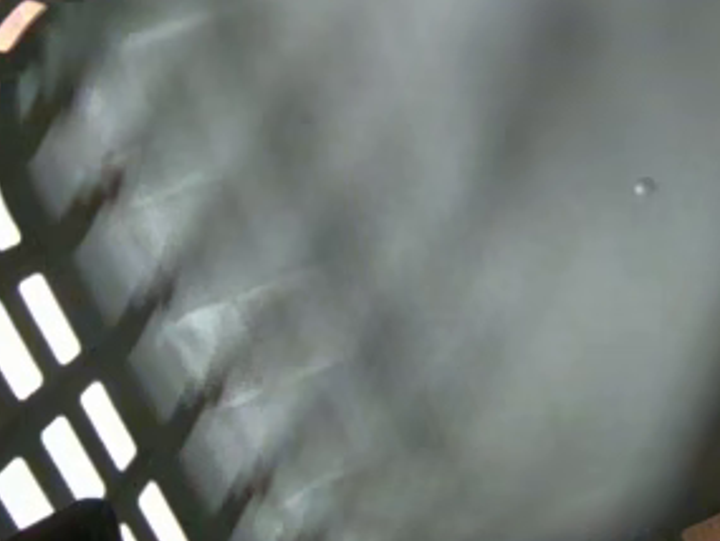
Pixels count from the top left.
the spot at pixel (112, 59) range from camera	25.5 cm
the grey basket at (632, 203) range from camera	26.3 cm
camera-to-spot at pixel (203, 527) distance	28.2 cm
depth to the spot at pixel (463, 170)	26.2 cm
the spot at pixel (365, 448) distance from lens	28.4 cm
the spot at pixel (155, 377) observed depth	27.7 cm
